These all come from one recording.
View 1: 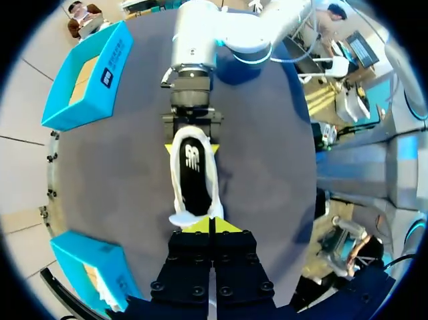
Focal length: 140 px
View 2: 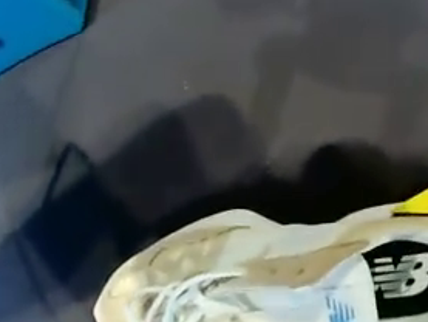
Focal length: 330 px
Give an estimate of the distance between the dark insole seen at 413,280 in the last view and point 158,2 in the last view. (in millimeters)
321 millimeters
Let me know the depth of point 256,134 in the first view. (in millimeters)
366 millimeters
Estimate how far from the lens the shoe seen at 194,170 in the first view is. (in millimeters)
312 millimeters
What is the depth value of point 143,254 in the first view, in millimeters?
324 millimeters
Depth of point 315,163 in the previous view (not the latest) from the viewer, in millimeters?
378 millimeters
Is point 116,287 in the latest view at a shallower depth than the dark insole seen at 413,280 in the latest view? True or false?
false
